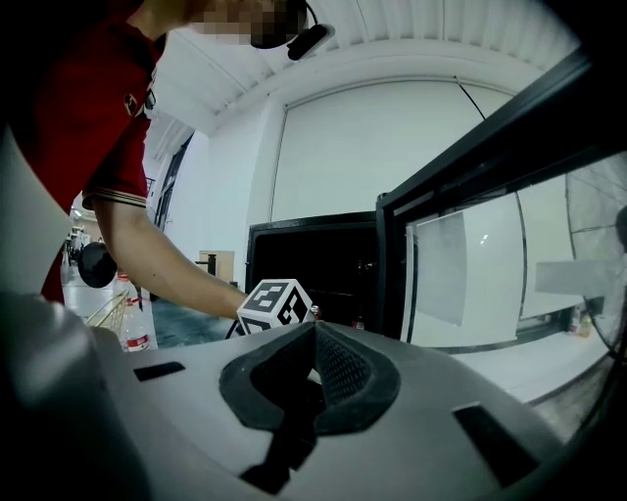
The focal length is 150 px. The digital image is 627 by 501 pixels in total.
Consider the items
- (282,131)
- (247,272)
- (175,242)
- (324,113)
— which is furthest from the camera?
(175,242)

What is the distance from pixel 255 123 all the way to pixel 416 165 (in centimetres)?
151.7

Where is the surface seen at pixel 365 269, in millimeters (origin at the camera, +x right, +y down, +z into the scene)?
(107, 45, 301)

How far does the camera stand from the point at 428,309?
14.2cm

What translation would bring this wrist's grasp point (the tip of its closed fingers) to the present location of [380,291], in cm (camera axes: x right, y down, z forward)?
(9.7, 0.5, 8.2)

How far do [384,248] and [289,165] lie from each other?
49.64 inches

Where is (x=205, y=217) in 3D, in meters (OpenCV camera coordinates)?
(-1.150, -0.322, 1.339)

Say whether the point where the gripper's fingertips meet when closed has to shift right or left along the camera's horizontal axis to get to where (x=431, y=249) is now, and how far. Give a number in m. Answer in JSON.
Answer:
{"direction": "right", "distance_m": 0.144}

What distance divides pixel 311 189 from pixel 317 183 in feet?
0.219

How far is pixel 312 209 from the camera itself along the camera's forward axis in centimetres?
103.7

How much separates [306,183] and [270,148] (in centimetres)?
55.3

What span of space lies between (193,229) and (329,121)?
1.829 meters

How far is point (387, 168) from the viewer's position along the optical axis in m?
0.834

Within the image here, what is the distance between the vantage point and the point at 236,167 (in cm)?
118.7

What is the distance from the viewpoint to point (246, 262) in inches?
16.56

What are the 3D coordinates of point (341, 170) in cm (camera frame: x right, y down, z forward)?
(18.7, -54.7, 96.7)

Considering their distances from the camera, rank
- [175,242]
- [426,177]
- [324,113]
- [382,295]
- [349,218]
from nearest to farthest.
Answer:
[426,177] → [382,295] → [349,218] → [324,113] → [175,242]

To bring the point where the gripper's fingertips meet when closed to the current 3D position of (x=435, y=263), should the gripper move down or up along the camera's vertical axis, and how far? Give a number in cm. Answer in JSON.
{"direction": "up", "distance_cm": 3.5}

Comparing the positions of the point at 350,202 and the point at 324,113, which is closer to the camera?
the point at 350,202

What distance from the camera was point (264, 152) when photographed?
1.127 metres

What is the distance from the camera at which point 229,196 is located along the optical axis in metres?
1.167

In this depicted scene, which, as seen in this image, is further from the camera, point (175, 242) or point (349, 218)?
point (175, 242)

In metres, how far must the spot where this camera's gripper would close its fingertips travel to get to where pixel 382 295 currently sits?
0.126

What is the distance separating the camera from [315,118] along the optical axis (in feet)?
3.686

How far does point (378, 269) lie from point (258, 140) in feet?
4.849

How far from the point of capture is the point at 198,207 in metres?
1.461

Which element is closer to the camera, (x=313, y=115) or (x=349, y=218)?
(x=349, y=218)
